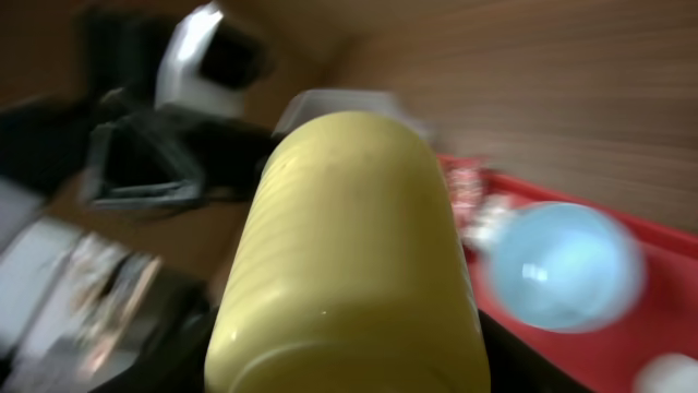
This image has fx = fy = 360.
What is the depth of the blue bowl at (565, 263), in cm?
31.8
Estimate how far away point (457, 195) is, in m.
0.469
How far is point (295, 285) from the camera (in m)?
0.073
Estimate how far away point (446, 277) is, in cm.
8.1
